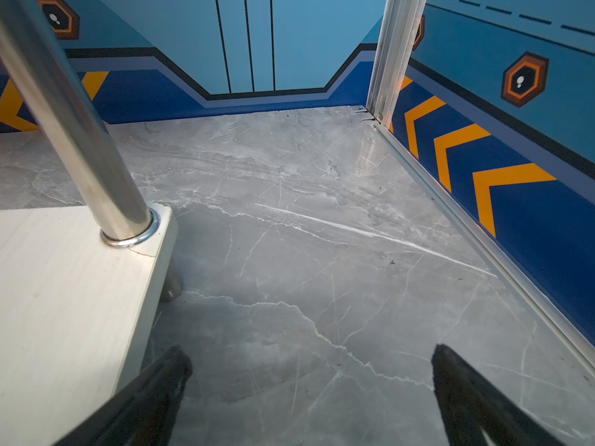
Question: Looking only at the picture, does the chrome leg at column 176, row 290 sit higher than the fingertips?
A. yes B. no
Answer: A.

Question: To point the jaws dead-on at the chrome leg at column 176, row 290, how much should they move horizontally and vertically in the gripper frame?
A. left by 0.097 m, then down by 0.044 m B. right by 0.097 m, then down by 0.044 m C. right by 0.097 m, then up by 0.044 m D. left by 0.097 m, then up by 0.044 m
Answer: A.

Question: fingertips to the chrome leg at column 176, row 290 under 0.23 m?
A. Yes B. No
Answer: A.

